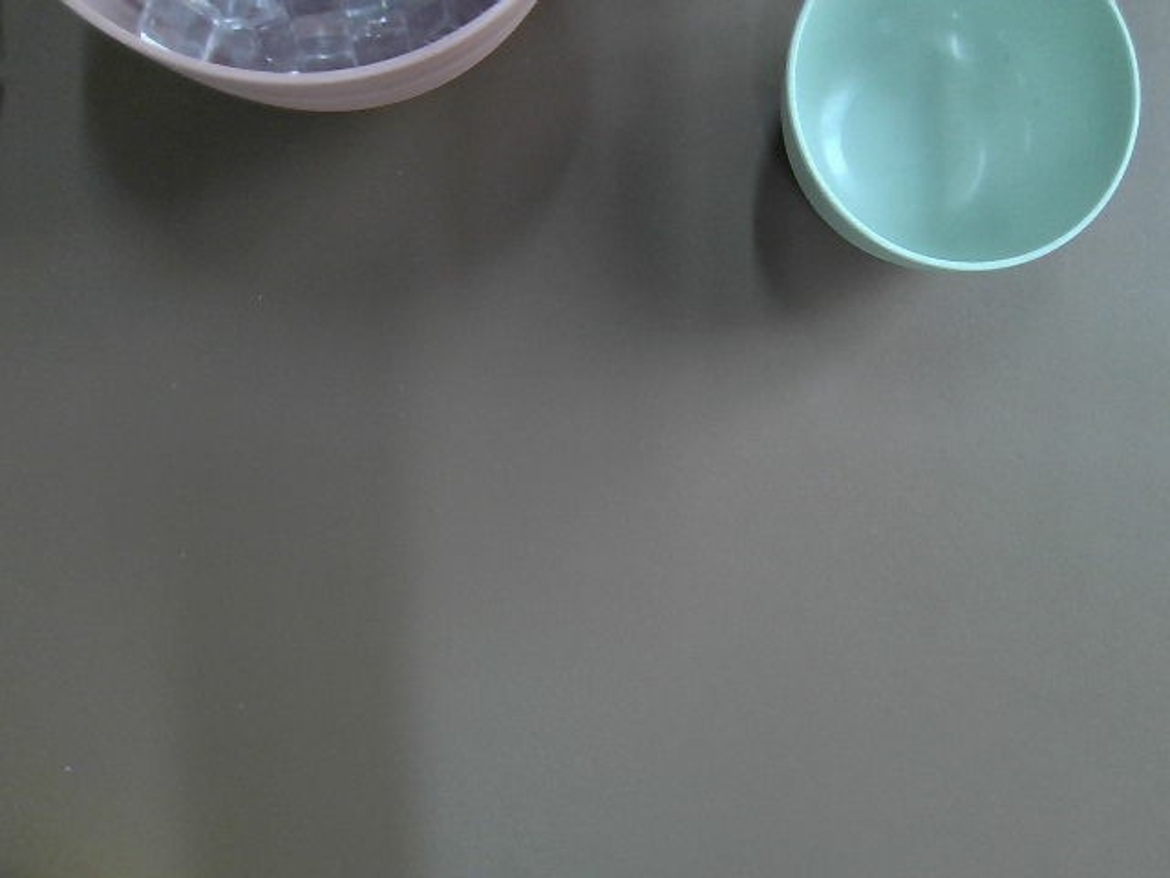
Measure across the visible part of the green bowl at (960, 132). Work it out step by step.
Physical span: about 13.1 cm
Opposite edges: (785, 135), (1136, 135)
Apparent span = 1136 - 785 = 351 px
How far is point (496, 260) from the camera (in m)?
0.35
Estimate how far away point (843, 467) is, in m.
0.36
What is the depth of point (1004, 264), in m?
0.31
